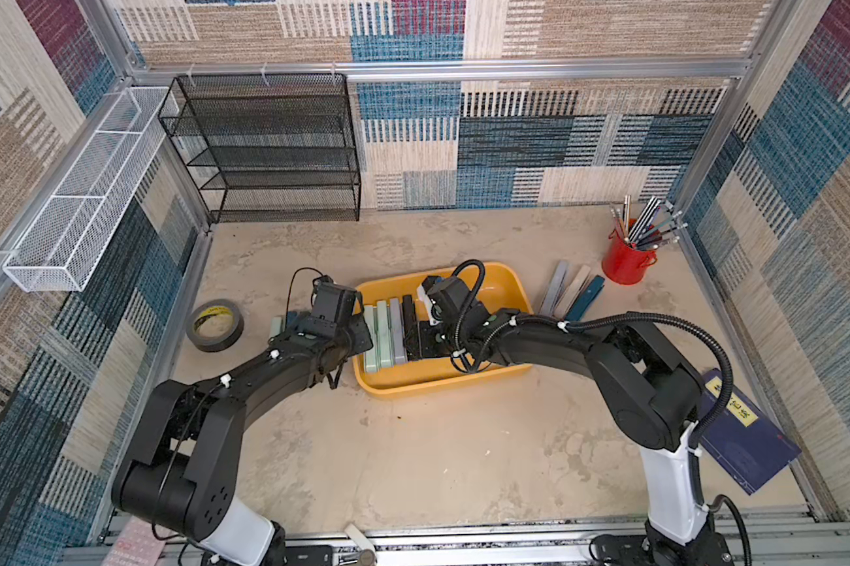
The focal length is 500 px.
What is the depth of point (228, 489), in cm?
47.6
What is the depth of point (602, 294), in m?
1.067
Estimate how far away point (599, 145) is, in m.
1.140
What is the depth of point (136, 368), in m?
0.976
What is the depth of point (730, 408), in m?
0.897
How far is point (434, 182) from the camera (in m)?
1.211
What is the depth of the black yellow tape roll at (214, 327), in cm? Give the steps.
Edges: (186, 327), (242, 327)
True size ~ 11.6 cm
Size in pixels = 242 - 186 = 56 px
Depth = focal length * true size / size in pixels = 500 * 11.6 / 56 = 103.6 cm
